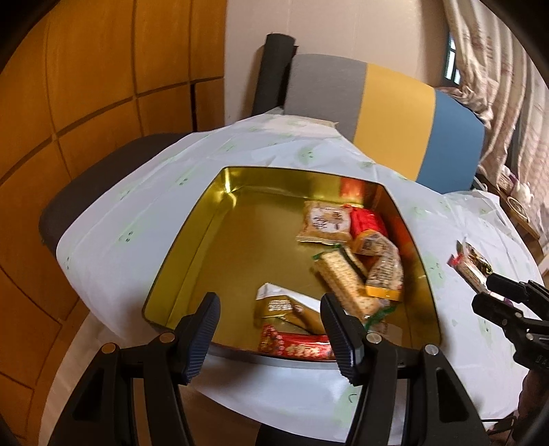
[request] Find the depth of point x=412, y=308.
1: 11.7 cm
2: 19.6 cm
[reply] 2
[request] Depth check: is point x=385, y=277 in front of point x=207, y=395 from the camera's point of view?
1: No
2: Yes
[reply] 1
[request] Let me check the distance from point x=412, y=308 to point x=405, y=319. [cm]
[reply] 1.6 cm.
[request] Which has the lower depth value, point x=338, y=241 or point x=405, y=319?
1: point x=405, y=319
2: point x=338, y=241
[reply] 1
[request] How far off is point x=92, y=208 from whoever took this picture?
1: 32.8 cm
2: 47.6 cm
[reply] 1
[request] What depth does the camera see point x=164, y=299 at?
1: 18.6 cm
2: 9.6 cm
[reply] 1
